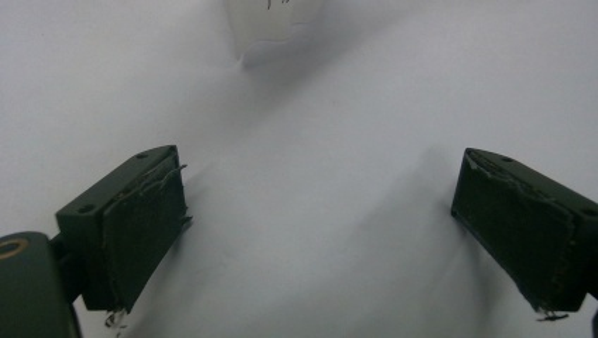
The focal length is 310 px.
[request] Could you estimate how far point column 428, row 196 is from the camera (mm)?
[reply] Roughly 103 millimeters from the viewpoint.
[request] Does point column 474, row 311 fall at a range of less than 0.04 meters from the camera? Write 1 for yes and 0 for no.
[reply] 0
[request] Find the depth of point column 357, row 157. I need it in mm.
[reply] That's 108 millimeters.
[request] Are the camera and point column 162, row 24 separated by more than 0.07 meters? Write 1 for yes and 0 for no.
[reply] 1
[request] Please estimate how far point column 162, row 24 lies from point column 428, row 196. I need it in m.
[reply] The distance is about 0.129 meters.
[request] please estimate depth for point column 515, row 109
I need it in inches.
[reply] I'd say 4.7 inches.
